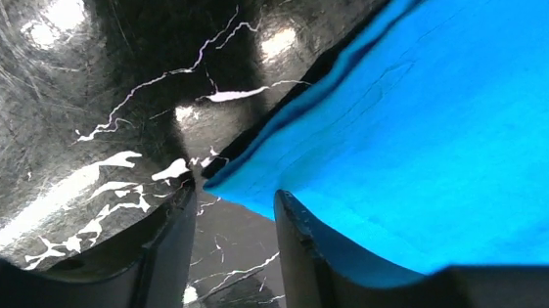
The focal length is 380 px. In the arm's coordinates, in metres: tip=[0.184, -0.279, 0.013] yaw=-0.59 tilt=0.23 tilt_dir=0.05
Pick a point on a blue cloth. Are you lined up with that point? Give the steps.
Blue cloth: pixel (415, 149)
Spot straight below the gripper: (231, 194)
Error right in the image ≈ 0.075 m
Error up in the image ≈ 0.014 m
Image right, in the arm's axes = (cos(yaw), sin(yaw)) = (cos(-0.59), sin(-0.59)) = (0.831, -0.556)
Image up, in the arm's axes = (-sin(yaw), cos(yaw)) = (0.556, 0.831)
Move = error right * image right + error up * image up = 0.075 * (0.831, -0.556) + 0.014 * (0.556, 0.831) = (0.070, -0.030) m
New position = tip + move = (0.184, -0.279) + (0.070, -0.030) = (0.254, -0.309) m
Distance to move = sqrt(0.070^2 + (-0.030)^2) = 0.076 m
Lined up (within 0.02 m)? 0.076 >= 0.02, so no
